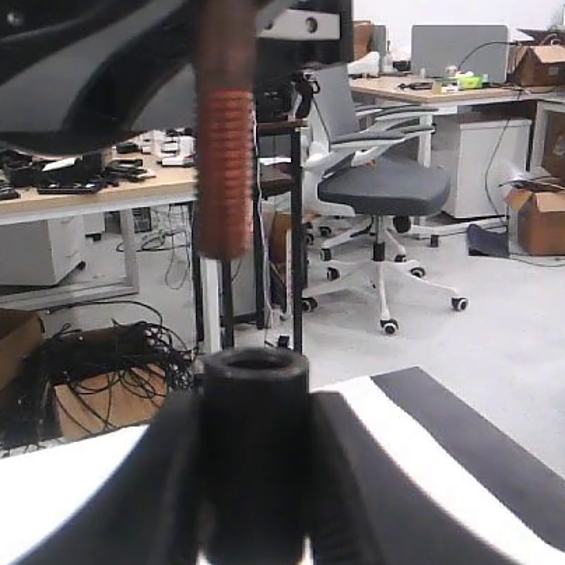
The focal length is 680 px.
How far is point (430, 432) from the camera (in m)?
0.704
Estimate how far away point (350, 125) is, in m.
2.608
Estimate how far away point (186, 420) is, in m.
0.103
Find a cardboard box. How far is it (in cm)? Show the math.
Position in the image: (547, 228)
Edge pixels: (543, 254), (548, 191)
Size in the image = sqrt((548 - 543)^2 + (254 - 191)^2) = 63 px
Actual size: about 27.6 cm
Distance from the camera = focal length * actual size / size in the image = 680 * 27.6 / 63 = 297.9 cm
